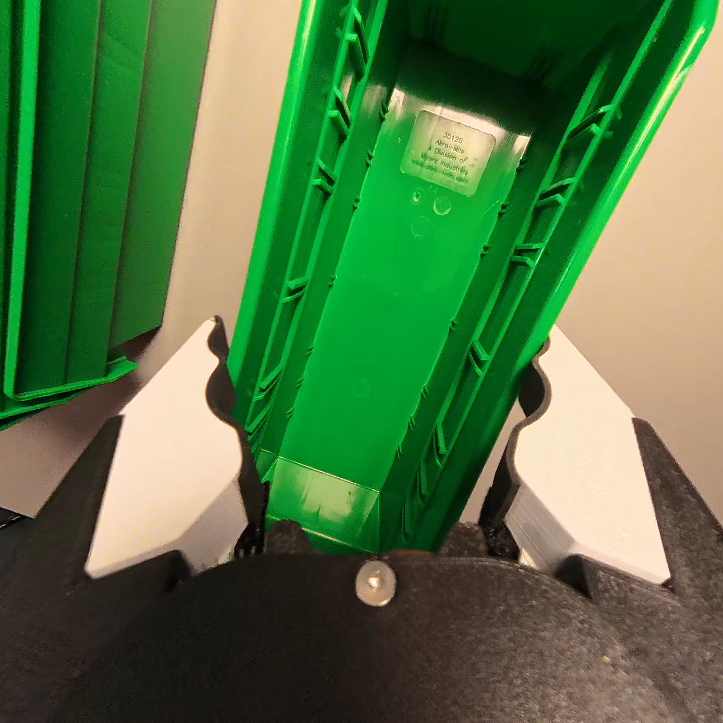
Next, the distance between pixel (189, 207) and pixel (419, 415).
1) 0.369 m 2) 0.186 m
2
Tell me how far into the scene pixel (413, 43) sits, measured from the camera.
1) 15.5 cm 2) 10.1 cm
1
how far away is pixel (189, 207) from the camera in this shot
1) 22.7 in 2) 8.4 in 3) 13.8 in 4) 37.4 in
2
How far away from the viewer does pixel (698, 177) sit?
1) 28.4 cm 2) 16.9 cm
2
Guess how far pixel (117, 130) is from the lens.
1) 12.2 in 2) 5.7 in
2
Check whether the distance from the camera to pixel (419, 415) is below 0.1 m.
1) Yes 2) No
2
